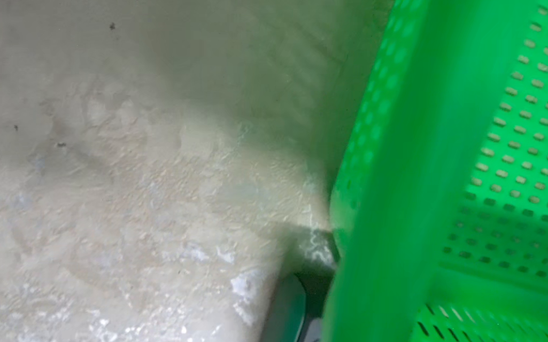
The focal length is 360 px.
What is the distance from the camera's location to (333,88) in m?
0.154

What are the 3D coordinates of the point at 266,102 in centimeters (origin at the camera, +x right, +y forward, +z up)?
(-0.4, 14.8, 2.7)

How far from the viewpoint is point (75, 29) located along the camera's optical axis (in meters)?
0.128

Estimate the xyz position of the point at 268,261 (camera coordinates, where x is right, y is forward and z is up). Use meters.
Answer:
(-0.003, 0.157, -0.037)

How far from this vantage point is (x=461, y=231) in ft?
0.552

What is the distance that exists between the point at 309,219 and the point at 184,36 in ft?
0.289

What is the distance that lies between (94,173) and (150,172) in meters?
0.021

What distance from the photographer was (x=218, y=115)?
0.144 meters

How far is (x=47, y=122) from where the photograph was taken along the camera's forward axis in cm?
12.9

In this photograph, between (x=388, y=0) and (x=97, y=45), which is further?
(x=388, y=0)

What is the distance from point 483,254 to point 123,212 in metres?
0.162

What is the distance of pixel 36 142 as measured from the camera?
0.424 ft

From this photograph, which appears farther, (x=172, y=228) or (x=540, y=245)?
(x=540, y=245)

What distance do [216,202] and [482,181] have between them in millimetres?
120

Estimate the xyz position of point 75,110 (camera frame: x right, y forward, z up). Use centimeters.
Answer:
(-7.5, 13.1, 2.1)

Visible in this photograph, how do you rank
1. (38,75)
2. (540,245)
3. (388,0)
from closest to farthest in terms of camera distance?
(38,75) < (388,0) < (540,245)

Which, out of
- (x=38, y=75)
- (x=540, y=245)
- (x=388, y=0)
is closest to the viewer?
(x=38, y=75)

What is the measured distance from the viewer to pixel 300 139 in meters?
0.154

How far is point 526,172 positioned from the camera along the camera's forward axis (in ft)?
0.565

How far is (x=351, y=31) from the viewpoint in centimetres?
15.3

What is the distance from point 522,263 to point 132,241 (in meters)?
0.180

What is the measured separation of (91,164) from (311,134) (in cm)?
8.9

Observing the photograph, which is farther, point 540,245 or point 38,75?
point 540,245
